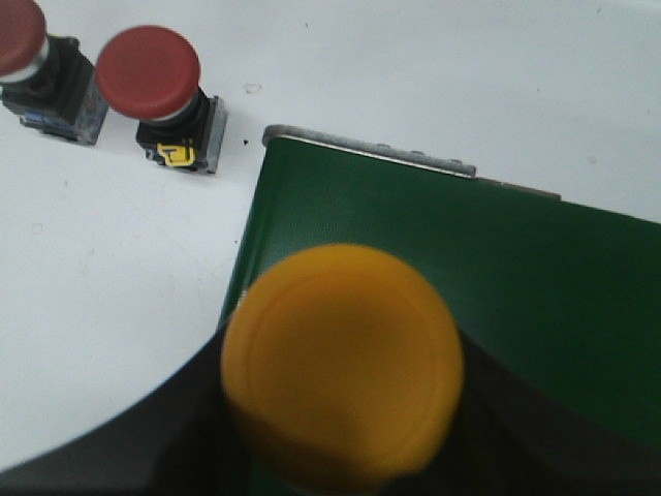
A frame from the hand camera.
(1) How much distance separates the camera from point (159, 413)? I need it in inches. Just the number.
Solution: 3.0
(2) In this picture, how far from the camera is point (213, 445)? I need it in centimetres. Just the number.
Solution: 8.1
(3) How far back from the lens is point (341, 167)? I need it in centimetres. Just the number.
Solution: 18.7
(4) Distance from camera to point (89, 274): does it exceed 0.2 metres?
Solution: Yes
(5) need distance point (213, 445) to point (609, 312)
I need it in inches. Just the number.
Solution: 6.0
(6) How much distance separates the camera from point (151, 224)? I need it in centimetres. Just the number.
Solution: 25.1
